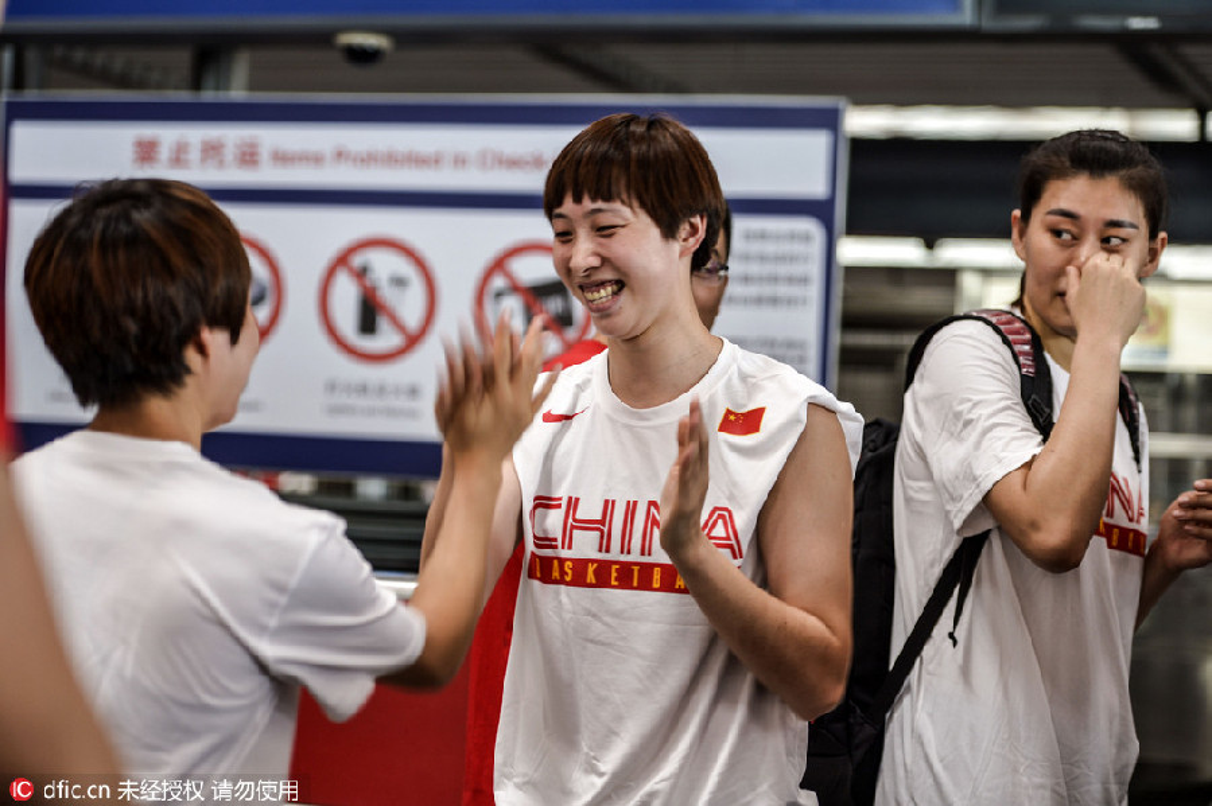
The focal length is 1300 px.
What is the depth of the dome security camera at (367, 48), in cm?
492.2
